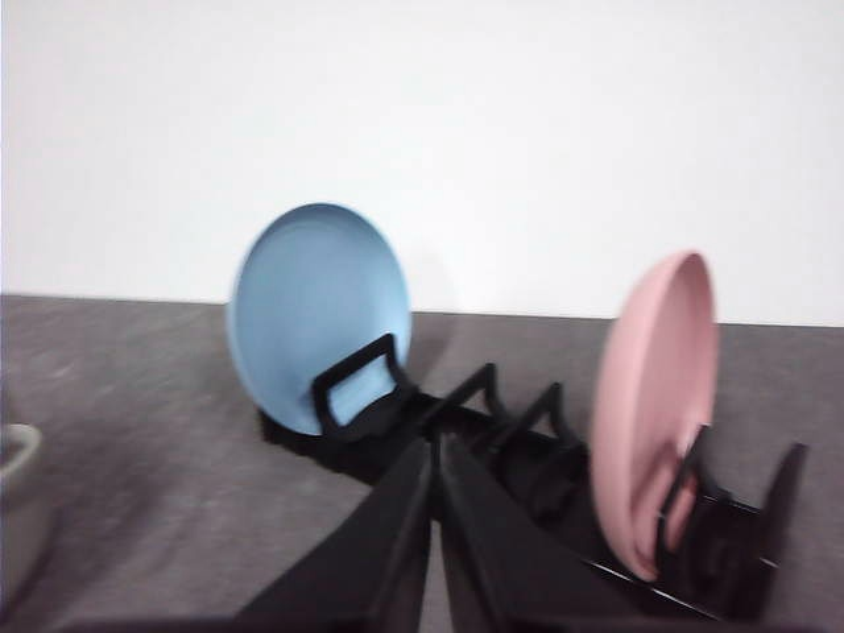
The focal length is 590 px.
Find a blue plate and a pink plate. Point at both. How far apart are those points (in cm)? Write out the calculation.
Blue plate: at (321, 289), depth ≈ 53.7 cm
Pink plate: at (654, 396), depth ≈ 41.2 cm
Difference in the image plane ≈ 26.6 cm
Depth difference = 53.7 - 41.2 = 12.5 cm
Total distance = sqrt(difference in the image plane^2 + depth difference^2) = sqrt(26.6^2 + 12.5^2) = 29.4 cm
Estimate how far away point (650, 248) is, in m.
0.71
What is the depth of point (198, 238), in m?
0.81
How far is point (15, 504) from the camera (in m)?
0.35
